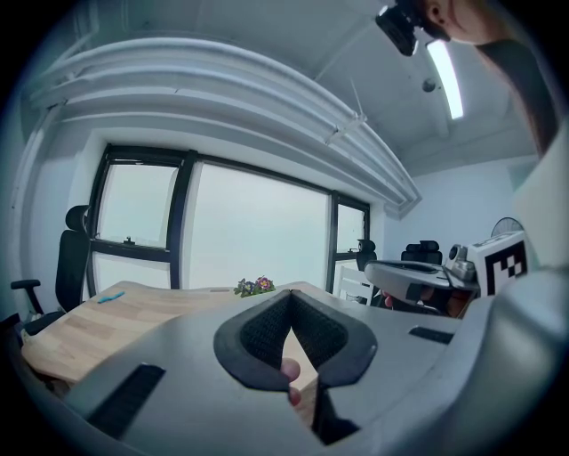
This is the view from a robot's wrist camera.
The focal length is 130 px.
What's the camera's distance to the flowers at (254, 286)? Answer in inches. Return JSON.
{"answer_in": 24.0}
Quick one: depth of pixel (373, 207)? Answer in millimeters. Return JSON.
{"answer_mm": 2036}
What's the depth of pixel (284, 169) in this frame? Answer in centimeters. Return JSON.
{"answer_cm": 128.2}
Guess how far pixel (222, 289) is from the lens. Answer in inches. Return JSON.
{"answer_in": 30.6}
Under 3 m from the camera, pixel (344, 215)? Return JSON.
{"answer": true}
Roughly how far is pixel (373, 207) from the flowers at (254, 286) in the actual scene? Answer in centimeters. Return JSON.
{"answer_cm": 225.8}
